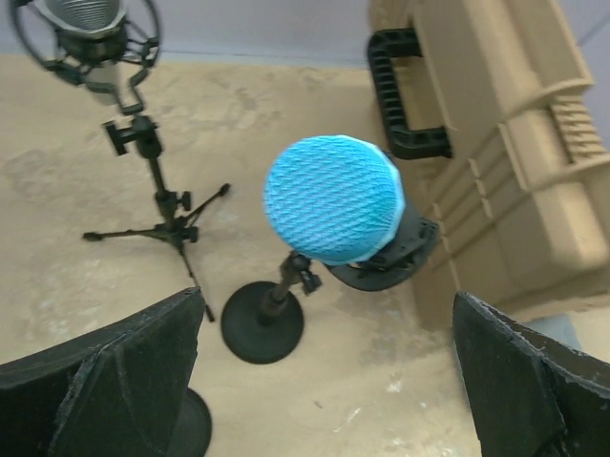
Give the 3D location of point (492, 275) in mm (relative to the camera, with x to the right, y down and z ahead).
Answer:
(145, 36, 304)

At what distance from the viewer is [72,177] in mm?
594

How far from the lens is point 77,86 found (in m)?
0.315

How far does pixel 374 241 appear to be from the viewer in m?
0.141

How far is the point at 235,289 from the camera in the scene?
57.3 centimetres

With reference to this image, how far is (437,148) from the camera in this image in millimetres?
355

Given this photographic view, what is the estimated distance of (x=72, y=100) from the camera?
0.639m

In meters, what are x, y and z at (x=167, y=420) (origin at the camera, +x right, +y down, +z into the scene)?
(-0.039, 0.055, 0.121)

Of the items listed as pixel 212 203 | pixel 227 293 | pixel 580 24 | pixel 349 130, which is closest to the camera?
pixel 227 293

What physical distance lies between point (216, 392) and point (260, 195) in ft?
0.924

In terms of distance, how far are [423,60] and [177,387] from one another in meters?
0.384

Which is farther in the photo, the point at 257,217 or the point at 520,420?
the point at 257,217

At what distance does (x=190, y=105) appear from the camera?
67.3cm

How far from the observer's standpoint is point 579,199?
0.759 feet

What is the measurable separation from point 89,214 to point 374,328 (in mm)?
420

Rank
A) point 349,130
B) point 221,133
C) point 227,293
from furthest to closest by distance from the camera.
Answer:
point 349,130 > point 221,133 > point 227,293

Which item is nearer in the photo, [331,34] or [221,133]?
[221,133]

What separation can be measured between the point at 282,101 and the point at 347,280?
0.489 metres

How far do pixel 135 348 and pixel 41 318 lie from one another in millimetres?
506

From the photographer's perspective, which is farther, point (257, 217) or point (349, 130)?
point (349, 130)

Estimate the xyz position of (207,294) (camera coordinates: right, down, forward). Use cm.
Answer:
(-12.8, 8.8, 56.5)

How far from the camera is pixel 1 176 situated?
57.9 centimetres

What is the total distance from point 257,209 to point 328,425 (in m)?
0.315
